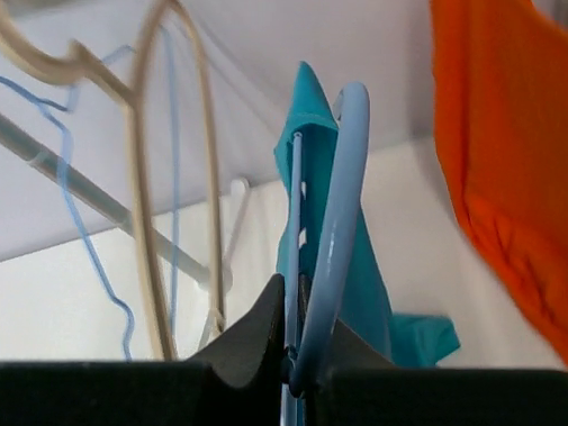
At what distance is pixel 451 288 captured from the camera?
574 mm

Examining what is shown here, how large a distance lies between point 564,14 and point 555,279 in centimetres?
30.2

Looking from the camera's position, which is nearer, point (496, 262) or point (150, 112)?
point (496, 262)

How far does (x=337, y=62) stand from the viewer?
589mm

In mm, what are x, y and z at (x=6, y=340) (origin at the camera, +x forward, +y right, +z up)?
(849, -536, -246)

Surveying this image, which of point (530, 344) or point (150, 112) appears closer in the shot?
point (530, 344)

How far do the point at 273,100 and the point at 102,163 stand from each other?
304 mm

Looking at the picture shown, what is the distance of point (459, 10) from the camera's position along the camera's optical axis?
378 mm

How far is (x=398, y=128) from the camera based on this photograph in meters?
0.703

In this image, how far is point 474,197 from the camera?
0.526 metres

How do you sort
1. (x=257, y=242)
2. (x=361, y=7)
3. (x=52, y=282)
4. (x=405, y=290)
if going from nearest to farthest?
(x=361, y=7)
(x=405, y=290)
(x=257, y=242)
(x=52, y=282)

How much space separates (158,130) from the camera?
67.2cm

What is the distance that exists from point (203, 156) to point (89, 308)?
0.354 meters

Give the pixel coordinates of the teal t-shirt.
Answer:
[366, 284]

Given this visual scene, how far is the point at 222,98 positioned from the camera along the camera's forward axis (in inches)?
24.70

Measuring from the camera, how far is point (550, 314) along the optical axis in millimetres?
490

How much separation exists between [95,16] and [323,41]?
0.269 metres

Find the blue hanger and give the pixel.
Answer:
(334, 216)

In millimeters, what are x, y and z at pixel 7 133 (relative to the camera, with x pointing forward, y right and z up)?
(366, -226, 65)
